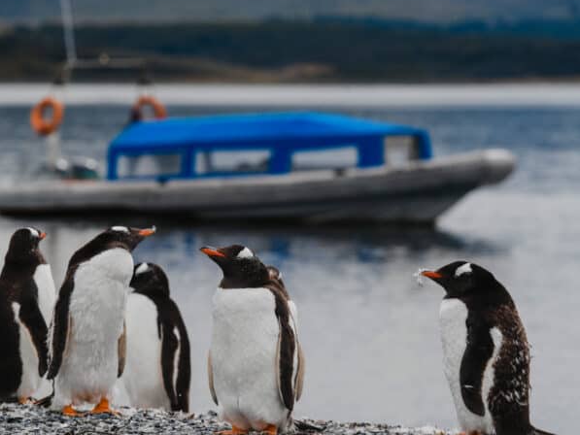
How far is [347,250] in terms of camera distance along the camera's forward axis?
1780 inches

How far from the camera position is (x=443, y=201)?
4798cm

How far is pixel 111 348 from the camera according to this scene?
45.9ft

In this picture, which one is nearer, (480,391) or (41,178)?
(480,391)

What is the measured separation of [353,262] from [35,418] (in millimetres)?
29259

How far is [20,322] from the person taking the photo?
1451 cm

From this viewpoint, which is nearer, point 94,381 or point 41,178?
point 94,381

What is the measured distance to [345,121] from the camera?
4654cm

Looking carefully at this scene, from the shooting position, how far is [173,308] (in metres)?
15.8

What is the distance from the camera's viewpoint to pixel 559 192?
247 ft

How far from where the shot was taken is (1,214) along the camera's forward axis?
5372cm

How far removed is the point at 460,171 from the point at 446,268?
31962mm

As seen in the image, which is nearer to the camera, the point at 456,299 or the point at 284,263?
the point at 456,299

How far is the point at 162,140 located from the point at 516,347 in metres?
33.8

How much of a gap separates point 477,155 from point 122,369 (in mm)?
31675

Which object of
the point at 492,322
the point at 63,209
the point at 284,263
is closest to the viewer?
the point at 492,322

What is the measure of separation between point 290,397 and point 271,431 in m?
0.29

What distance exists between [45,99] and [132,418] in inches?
1552

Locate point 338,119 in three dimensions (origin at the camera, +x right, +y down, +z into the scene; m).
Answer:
(0.94, -1.89, 46.66)

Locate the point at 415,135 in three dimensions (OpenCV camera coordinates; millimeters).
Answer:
(2430, -1592, 46699)

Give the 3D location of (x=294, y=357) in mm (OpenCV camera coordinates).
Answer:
(27, 774, 13274)

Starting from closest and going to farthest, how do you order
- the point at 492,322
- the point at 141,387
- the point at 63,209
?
the point at 492,322
the point at 141,387
the point at 63,209

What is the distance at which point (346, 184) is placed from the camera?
152 ft
